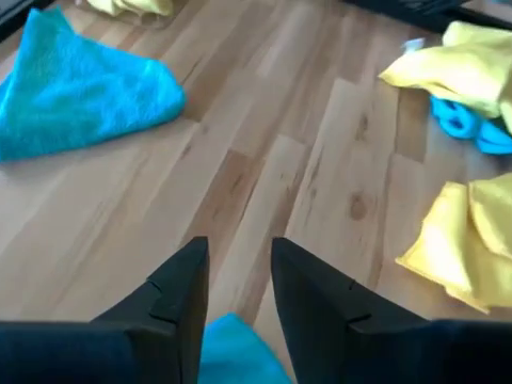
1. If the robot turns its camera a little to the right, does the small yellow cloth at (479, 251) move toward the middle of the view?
yes
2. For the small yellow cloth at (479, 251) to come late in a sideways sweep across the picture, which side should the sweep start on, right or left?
left
